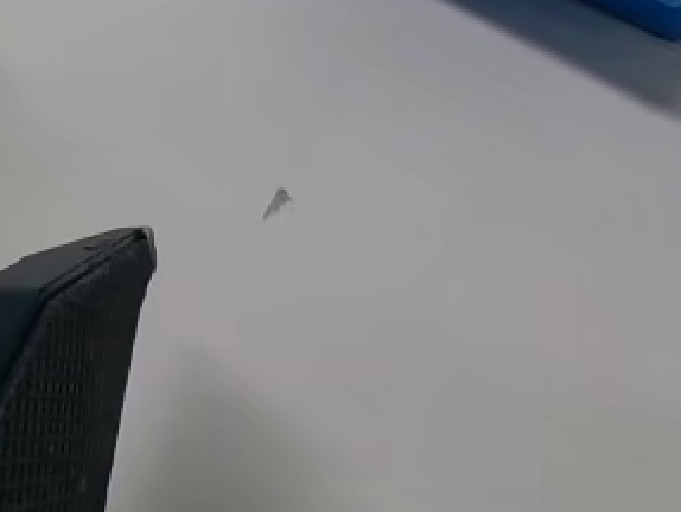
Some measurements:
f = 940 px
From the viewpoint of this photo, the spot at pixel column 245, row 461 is 11.8 cm away.
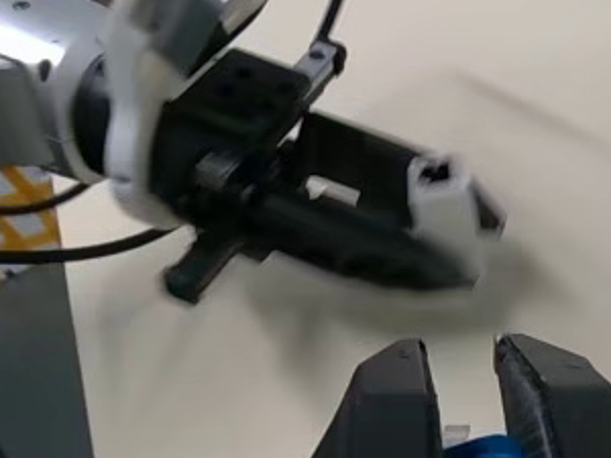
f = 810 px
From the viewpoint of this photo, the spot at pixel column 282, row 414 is 27.7 cm away.
